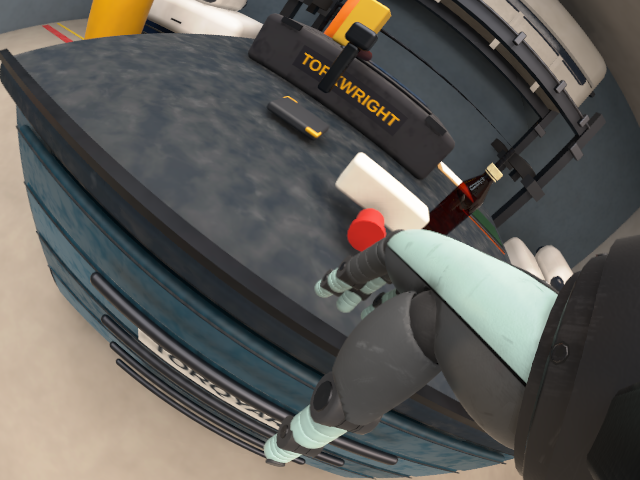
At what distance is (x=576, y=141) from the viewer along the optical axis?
1.671 meters

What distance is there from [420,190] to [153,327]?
0.764m

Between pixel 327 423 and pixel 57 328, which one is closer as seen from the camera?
pixel 327 423

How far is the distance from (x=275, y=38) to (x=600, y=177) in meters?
4.859

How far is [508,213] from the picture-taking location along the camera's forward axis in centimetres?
229.7

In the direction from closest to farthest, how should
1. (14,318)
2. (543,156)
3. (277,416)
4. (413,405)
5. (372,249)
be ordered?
(372,249), (413,405), (277,416), (14,318), (543,156)

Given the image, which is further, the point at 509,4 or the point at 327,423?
the point at 509,4

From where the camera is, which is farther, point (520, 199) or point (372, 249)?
point (520, 199)

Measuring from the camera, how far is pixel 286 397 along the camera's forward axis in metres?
0.384

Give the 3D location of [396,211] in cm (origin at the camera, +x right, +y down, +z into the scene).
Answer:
(11.6, -4.3, 41.0)

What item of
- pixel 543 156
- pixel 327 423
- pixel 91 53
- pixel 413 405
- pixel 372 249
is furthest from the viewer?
pixel 543 156

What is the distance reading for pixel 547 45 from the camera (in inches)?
63.70

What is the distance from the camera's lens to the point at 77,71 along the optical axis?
0.296m

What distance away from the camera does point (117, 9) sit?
119.3cm

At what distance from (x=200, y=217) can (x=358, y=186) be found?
22.9 cm

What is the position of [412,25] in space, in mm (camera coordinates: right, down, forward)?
(1149, -2664, 2607)

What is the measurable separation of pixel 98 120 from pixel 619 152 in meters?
5.385

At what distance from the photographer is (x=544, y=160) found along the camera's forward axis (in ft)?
9.616

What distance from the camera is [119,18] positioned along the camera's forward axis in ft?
4.160

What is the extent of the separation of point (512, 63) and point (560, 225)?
2.715 meters

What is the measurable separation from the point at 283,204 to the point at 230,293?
0.161 meters

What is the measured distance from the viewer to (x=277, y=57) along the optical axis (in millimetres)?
729

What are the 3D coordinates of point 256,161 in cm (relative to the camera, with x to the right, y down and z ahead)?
(-9.9, -12.2, 41.5)
